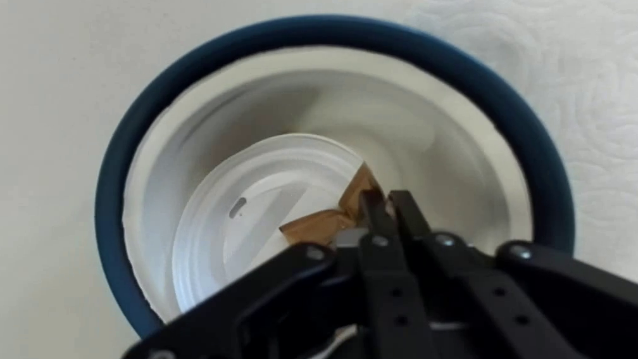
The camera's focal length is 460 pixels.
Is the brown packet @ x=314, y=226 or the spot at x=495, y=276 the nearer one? Pretty sure it's the spot at x=495, y=276.
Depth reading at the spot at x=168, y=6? It's about 20.2 cm away.
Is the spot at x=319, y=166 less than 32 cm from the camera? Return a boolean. true
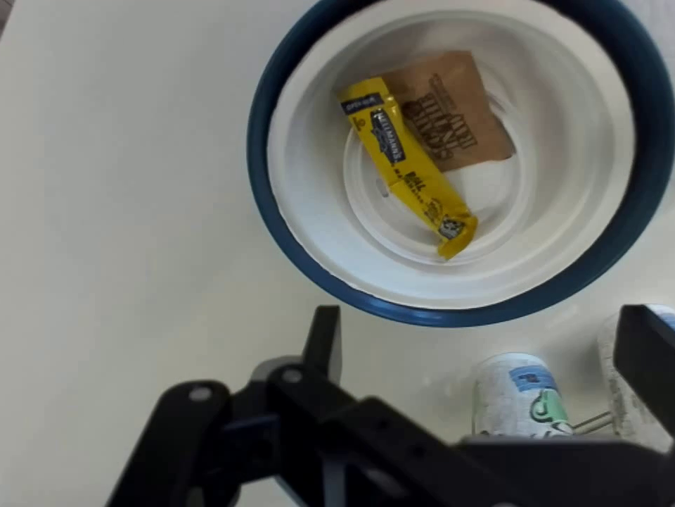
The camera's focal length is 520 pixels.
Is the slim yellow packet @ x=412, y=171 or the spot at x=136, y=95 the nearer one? Pretty sure it's the slim yellow packet @ x=412, y=171.
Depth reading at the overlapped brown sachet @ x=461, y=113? It's about 22.4 cm away.
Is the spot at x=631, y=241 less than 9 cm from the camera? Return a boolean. false
